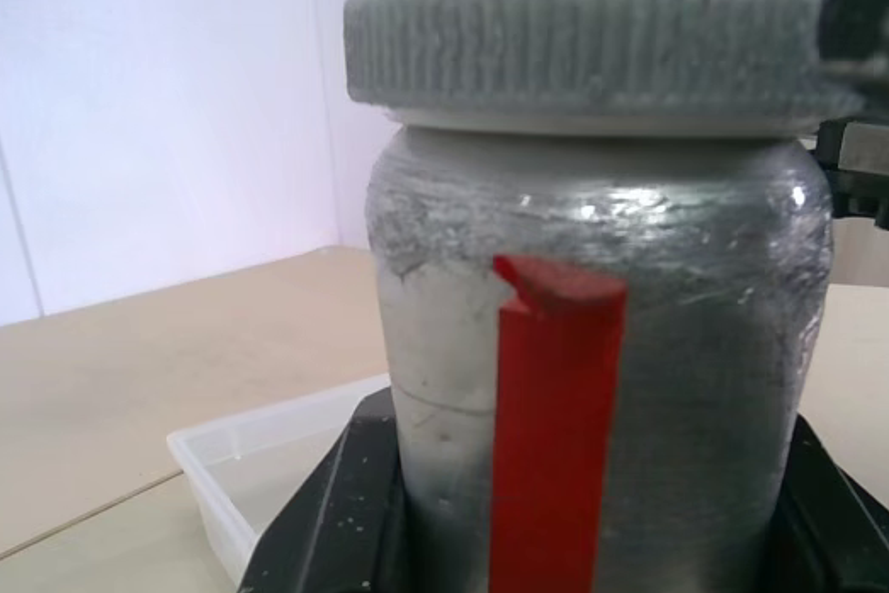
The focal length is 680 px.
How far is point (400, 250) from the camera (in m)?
0.06
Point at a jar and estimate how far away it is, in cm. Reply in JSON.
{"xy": [604, 413], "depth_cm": 5.6}
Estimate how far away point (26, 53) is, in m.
0.56
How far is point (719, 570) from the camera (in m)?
0.07
